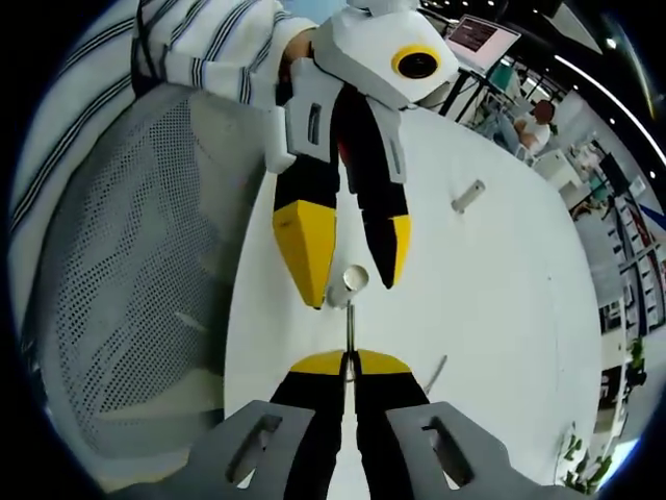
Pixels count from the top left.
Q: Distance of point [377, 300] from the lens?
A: 0.224 m.
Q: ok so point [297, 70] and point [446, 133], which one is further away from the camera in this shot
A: Point [446, 133].
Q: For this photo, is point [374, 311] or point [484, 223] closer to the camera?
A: Point [374, 311].
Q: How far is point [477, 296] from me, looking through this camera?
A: 0.258 m.
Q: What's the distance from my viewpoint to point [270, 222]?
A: 0.234 m.
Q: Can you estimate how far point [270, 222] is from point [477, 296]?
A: 0.281 m.
